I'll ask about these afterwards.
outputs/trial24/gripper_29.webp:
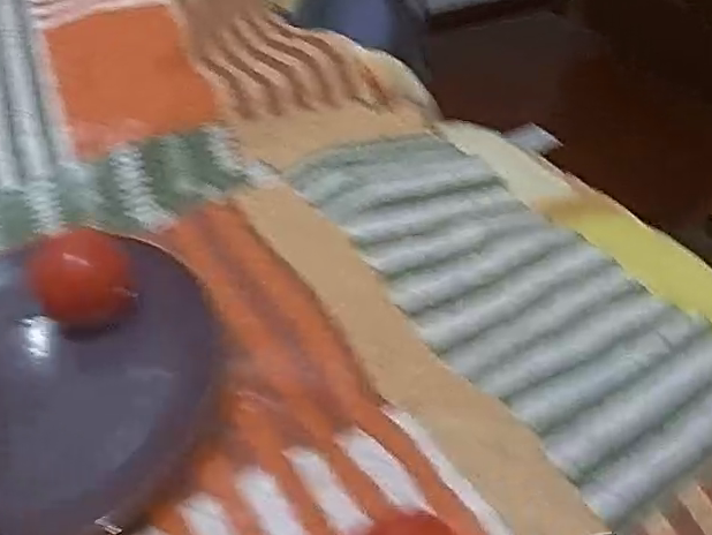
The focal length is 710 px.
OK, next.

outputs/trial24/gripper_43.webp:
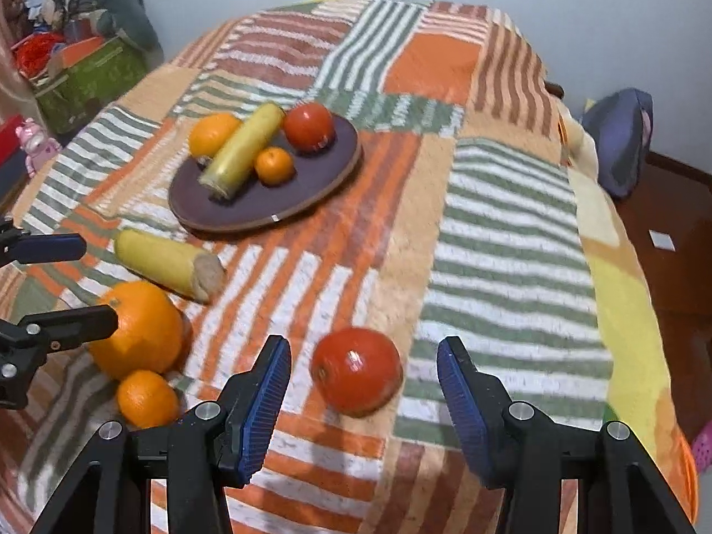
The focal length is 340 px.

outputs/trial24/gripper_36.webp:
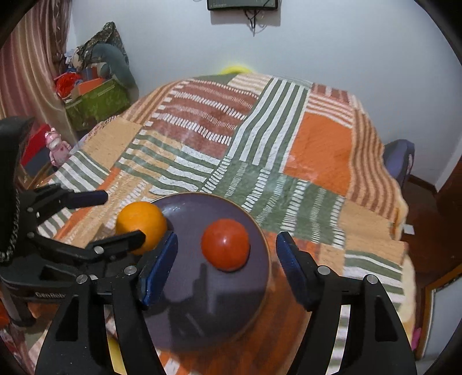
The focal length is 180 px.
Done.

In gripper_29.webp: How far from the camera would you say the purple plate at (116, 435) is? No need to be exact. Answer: 301 mm
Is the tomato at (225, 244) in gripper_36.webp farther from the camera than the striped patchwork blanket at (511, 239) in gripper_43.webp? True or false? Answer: False
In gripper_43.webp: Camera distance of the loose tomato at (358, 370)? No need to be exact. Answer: 153 mm
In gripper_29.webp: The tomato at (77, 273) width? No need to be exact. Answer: 49 mm
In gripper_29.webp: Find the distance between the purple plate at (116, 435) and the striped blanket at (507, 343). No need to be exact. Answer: 184 mm
